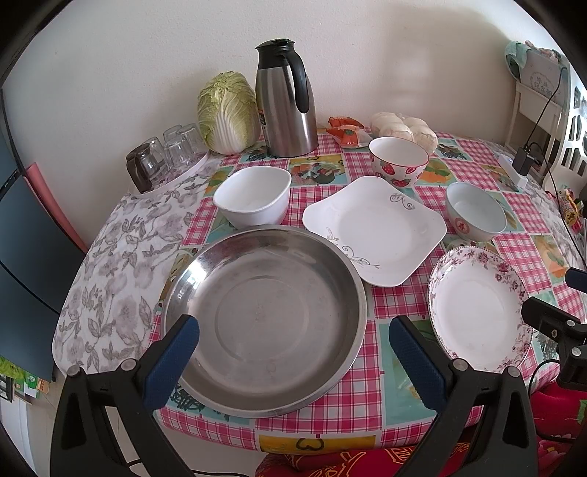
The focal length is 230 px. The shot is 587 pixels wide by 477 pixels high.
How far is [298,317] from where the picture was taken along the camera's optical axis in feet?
0.819

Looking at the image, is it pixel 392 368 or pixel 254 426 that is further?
pixel 392 368

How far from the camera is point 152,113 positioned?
0.533m

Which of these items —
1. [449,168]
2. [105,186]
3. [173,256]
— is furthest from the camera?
[105,186]

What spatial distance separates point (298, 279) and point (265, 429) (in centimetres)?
18.2

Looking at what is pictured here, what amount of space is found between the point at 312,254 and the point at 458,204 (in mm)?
255

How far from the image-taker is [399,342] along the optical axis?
0.303 feet

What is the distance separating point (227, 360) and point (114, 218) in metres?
0.519

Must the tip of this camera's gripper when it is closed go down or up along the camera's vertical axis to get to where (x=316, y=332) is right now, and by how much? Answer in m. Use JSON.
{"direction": "down", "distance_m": 0.053}

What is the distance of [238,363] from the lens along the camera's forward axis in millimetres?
222

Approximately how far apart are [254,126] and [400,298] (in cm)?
48.4

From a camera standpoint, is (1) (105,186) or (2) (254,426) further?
(1) (105,186)

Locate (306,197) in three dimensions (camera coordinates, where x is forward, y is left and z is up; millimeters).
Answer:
(380, -23, 95)

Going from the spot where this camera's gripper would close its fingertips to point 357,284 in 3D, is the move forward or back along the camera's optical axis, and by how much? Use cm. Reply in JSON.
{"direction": "forward", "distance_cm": 9.9}

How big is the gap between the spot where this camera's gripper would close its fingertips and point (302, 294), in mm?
139

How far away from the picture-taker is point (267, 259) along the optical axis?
30.5 cm

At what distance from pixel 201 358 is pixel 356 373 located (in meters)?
0.174

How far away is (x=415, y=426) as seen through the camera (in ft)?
0.485

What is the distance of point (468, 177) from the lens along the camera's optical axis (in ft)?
1.200

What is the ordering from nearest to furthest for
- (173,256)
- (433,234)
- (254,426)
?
(254,426) < (433,234) < (173,256)

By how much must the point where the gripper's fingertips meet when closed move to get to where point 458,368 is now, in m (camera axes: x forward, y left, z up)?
(-0.074, -0.060, -0.007)

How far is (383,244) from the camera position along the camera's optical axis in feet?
0.950

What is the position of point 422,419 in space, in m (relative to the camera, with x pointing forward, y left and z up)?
(0.151, -0.130, -0.168)

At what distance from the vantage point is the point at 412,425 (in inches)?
5.87

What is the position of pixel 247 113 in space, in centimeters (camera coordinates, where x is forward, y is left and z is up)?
(44.1, 10.3, 31.9)

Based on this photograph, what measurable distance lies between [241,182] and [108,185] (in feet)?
2.835

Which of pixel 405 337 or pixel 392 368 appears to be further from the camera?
pixel 392 368
